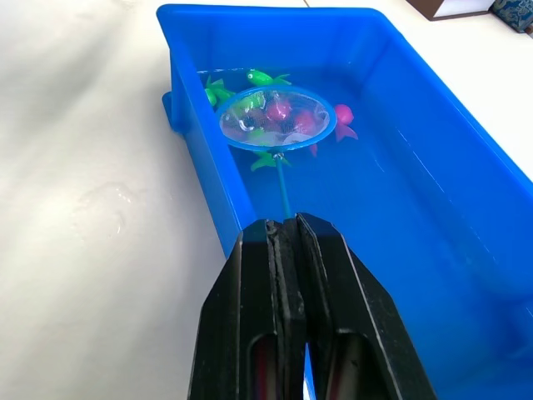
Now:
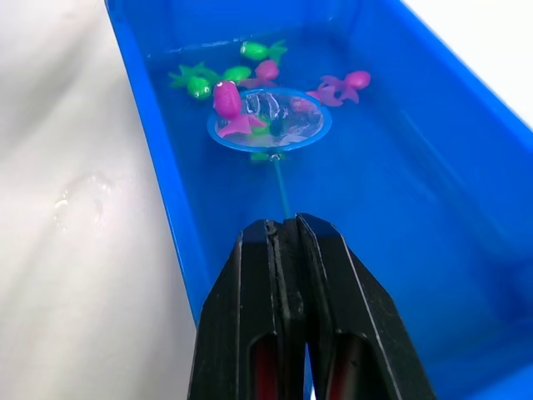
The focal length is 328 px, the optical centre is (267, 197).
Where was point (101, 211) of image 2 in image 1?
[123, 223]
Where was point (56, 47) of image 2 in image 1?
[71, 47]
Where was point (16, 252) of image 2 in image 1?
[29, 261]
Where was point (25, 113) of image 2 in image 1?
[37, 112]
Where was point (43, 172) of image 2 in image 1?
[59, 177]
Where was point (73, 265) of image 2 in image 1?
[94, 279]
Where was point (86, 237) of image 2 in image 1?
[107, 250]
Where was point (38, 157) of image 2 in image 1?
[53, 160]
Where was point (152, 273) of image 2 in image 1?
[180, 292]
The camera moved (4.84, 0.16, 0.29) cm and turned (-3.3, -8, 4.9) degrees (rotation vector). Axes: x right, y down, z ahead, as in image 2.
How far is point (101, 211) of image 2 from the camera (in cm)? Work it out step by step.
Same point in image 1: (123, 223)
Lens distortion: small
With the camera's turn undone = (123, 223) rotated by (3.3, 8, -4.9) degrees = (177, 213)
Shift in x = 177 − 101 = 76 px
Pixels from centre = 177 − 267 = -90 px
Depth = (focal length × move right − pixels from centre × move ahead) / shift = (328 × 4.84 − (-90) × 0.29) / 76 = (1587.52 − (-26.1)) / 76 = 1613.62 / 76 = 21.2 cm
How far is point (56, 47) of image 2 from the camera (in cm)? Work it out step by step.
Same point in image 1: (71, 47)
Lens distortion: small
With the camera's turn undone = (71, 47) rotated by (3.3, 8, -4.9) degrees = (113, 50)
Shift in x = 113 − 56 = 57 px
Pixels from centre = 113 − 267 = -154 px
Depth = (focal length × move right − pixels from centre × move ahead) / shift = (328 × 4.84 − (-154) × 0.29) / 57 = (1587.52 − (-44.66)) / 57 = 1632.18 / 57 = 28.6 cm
